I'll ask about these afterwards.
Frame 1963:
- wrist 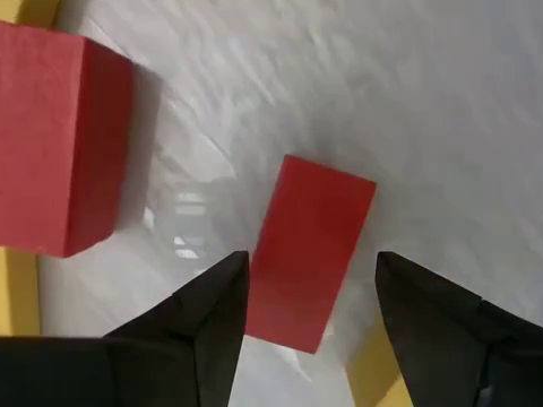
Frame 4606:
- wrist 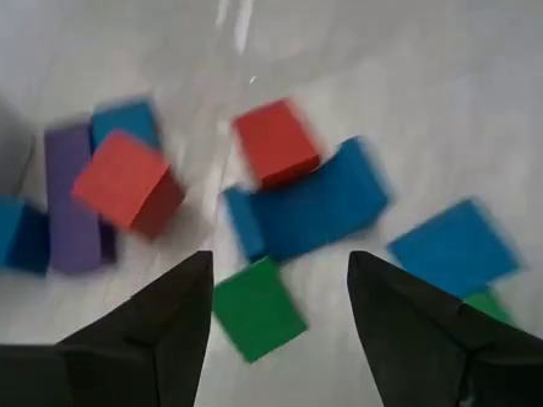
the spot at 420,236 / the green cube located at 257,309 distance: 2.8 in.
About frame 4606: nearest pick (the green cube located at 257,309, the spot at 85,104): The green cube located at 257,309.
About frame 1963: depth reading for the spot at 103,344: 1.4 in.
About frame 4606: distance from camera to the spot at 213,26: 8.9 in.
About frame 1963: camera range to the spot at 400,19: 4.6 in.
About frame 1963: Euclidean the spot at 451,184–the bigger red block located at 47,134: 4.8 in.
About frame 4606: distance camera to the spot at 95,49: 8.9 in.
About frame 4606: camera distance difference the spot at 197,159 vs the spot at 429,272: 1.4 in.
